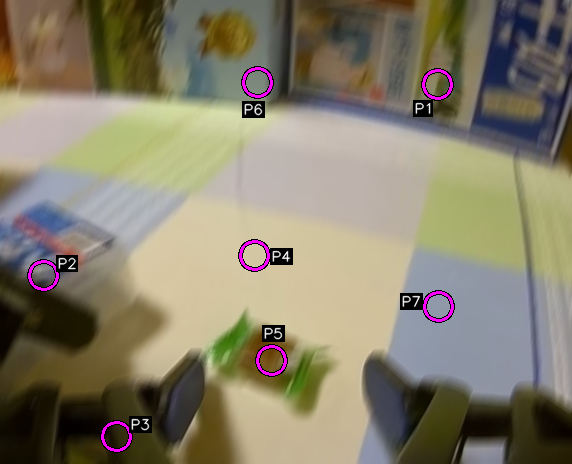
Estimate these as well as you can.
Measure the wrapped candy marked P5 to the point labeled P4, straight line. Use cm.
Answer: 8.4 cm
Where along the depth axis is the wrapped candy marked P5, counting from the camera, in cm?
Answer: 15.8 cm
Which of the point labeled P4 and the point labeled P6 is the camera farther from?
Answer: The point labeled P6
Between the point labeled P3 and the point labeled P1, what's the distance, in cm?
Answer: 38.4 cm
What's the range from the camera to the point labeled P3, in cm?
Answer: 6.9 cm
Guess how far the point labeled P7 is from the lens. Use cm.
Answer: 20.8 cm
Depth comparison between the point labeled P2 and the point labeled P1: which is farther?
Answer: The point labeled P1
